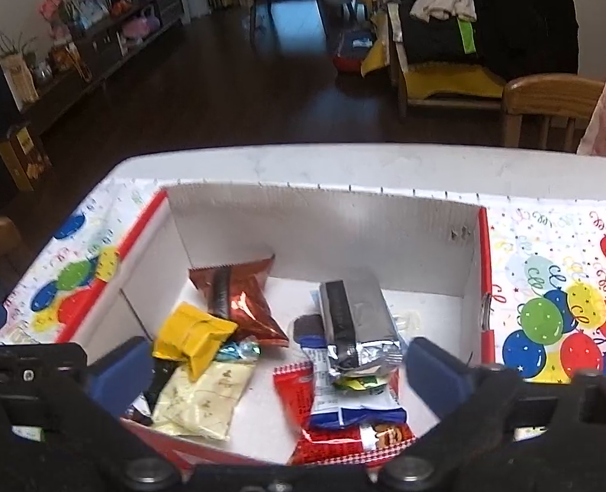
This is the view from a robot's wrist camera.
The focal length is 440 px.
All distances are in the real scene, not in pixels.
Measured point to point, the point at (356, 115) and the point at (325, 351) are 1.973 m apart.
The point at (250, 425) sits 0.323 m from the camera.
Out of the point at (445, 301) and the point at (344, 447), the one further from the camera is the point at (445, 301).
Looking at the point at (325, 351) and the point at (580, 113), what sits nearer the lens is the point at (325, 351).
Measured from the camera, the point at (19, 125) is 1.972 m away.
